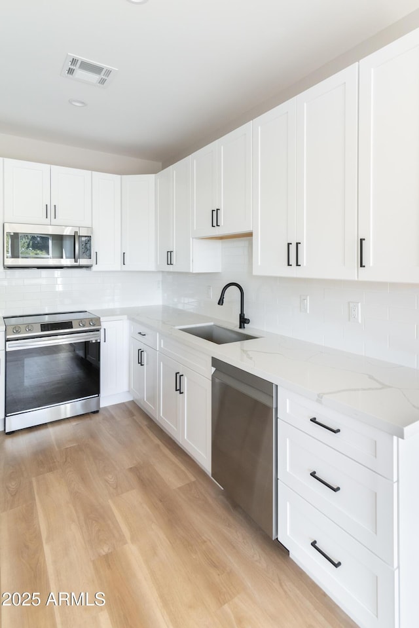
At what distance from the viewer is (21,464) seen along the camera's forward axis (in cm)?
251

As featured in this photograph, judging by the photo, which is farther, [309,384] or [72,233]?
[72,233]

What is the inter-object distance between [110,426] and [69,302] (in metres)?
1.37

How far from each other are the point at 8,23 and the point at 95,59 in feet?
1.51

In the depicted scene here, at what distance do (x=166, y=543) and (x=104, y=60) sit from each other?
2776 millimetres

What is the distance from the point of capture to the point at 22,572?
162cm

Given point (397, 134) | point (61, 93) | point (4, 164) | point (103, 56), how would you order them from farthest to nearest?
1. point (4, 164)
2. point (61, 93)
3. point (103, 56)
4. point (397, 134)

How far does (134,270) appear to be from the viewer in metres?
3.68

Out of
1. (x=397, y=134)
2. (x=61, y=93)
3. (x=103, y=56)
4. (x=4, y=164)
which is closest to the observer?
(x=397, y=134)

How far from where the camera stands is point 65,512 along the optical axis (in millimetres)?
2023

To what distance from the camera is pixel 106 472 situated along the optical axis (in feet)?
7.91

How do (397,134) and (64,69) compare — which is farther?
(64,69)

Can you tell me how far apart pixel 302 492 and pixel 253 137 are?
1.99 m

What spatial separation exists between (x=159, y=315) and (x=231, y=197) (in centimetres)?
145

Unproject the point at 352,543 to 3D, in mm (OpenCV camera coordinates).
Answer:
(536, 861, 1294)

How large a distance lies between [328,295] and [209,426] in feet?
3.60

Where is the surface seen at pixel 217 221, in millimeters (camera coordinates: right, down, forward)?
(60, -681, 2529)

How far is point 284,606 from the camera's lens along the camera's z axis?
57.3 inches

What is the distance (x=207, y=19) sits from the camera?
174 centimetres

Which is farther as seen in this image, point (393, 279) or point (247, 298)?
point (247, 298)

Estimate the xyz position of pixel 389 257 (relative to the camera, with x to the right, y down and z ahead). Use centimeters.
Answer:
(75, -24, 145)

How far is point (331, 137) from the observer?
1660 millimetres

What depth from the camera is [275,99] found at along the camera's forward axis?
8.22 ft
